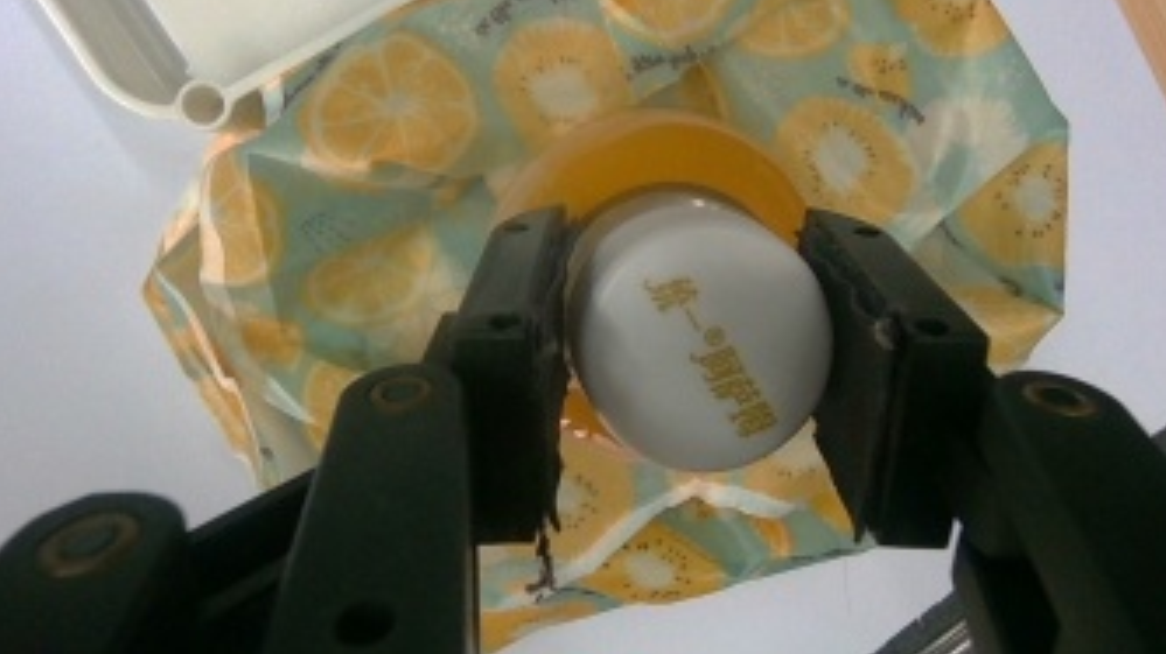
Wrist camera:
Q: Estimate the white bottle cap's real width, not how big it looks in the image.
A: For the white bottle cap, the width is 1.2 inches.
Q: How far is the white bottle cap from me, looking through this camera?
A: The white bottle cap appears at a camera distance of 3.4 inches.
